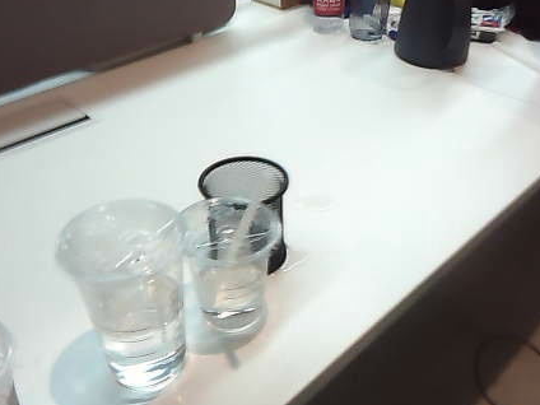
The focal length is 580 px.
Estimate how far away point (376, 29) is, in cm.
117.1
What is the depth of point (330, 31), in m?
1.205
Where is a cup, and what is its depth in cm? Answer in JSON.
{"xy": [119, 251], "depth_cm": 42.7}
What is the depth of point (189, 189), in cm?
74.7
